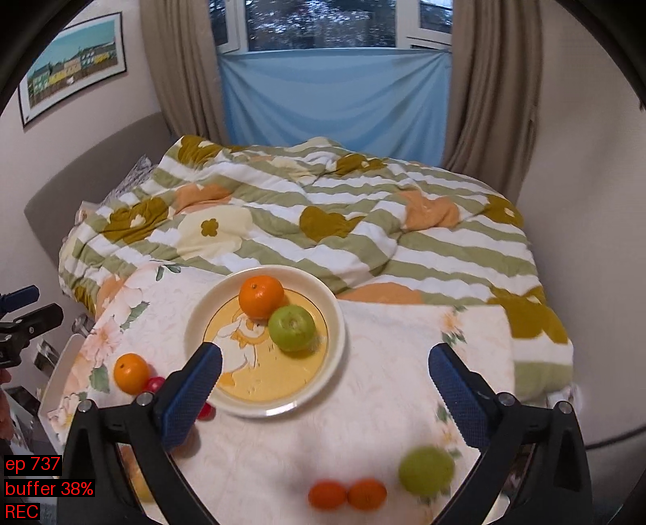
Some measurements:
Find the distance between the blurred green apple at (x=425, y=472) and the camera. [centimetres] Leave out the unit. 14.9
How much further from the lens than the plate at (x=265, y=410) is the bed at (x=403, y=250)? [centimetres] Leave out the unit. 45.9
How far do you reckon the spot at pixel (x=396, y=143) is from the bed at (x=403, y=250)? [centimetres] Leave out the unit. 88.3
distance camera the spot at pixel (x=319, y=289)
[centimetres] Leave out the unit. 30.9
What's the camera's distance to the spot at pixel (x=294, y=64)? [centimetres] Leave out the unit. 98.8
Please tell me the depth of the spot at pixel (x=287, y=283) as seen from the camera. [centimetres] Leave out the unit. 33.5
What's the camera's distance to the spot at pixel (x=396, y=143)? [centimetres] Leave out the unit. 120.9
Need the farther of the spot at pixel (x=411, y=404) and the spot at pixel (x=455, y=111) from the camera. spot at pixel (x=455, y=111)
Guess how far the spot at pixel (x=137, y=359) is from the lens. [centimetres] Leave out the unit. 23.6
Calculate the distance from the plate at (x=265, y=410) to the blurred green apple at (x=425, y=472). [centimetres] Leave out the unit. 16.2
